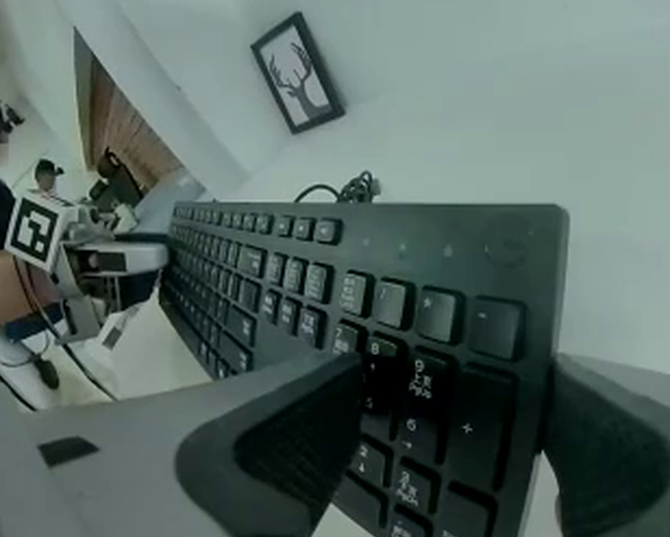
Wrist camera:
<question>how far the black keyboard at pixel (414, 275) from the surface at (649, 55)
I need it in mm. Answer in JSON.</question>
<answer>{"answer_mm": 338}</answer>
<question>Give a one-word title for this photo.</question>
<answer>Keyboard</answer>
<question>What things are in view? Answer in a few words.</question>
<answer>Keyboard, cable, deer picture, gripper fingers, robotic equipment, person</answer>
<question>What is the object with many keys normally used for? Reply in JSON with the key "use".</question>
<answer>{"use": "typing on a computer"}</answer>
